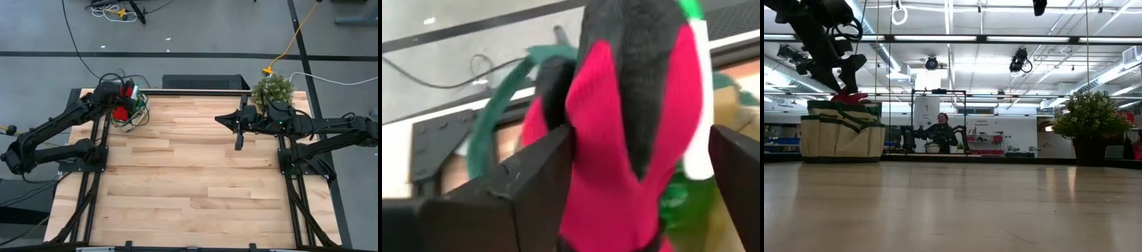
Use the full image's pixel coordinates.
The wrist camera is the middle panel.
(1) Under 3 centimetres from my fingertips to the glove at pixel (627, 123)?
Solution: yep
